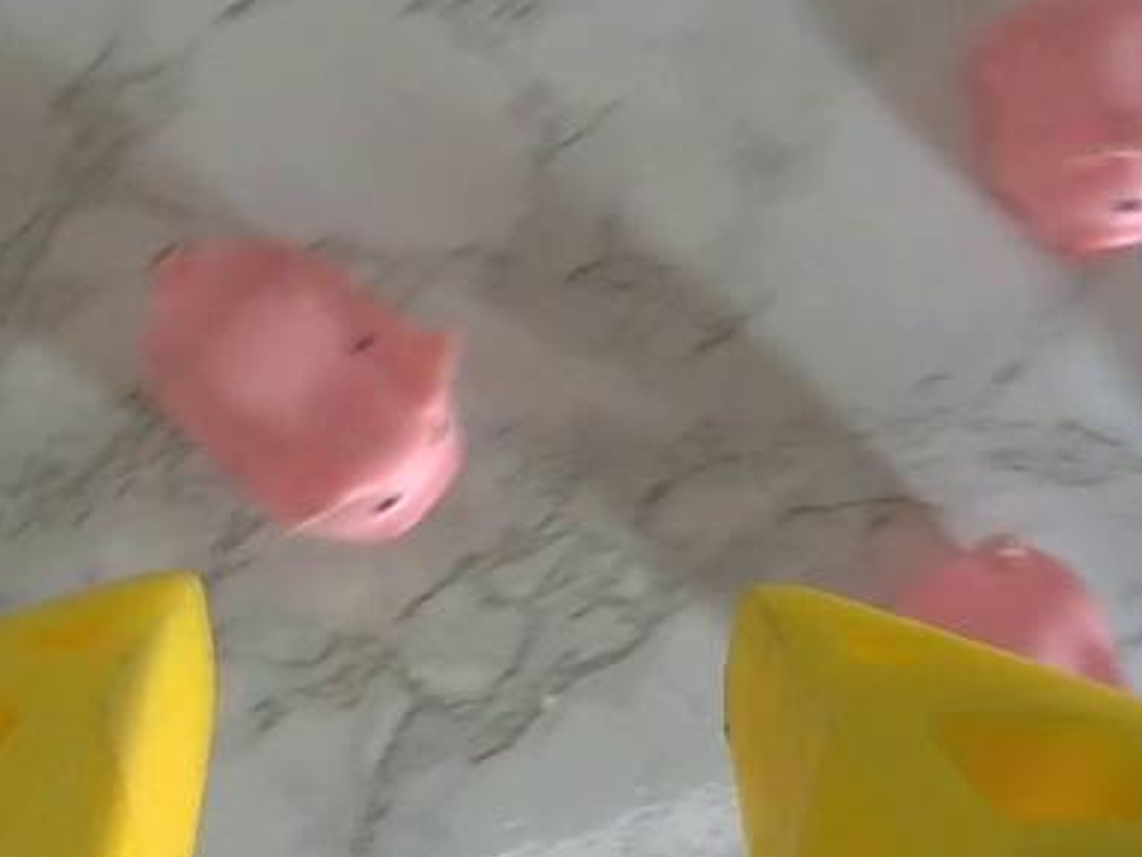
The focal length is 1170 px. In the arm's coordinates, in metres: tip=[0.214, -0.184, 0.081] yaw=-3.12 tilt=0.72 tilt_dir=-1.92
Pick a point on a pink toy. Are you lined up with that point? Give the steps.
Pink toy: pixel (1098, 143)
Going straight down, the gripper lands at: (321, 559)
Gap right in the image ≈ 0.118 m
Gap up in the image ≈ 0.063 m
Image right, in the arm's axes = (cos(yaw), sin(yaw)) = (cos(-3.12), sin(-3.12)) = (-1.000, -0.022)
Image up, in the arm's axes = (-sin(yaw), cos(yaw)) = (0.022, -1.000)
Move = gap right * image right + gap up * image up = 0.118 * (-1.000, -0.022) + 0.063 * (0.022, -1.000) = (-0.117, -0.066) m
Target = tip + move = (0.214, -0.184) + (-0.117, -0.066) = (0.097, -0.250) m
Distance to move = sqrt((-0.117)^2 + (-0.066)^2) = 0.134 m
Lined up (within 0.02 m)? 0.134 >= 0.02, so no
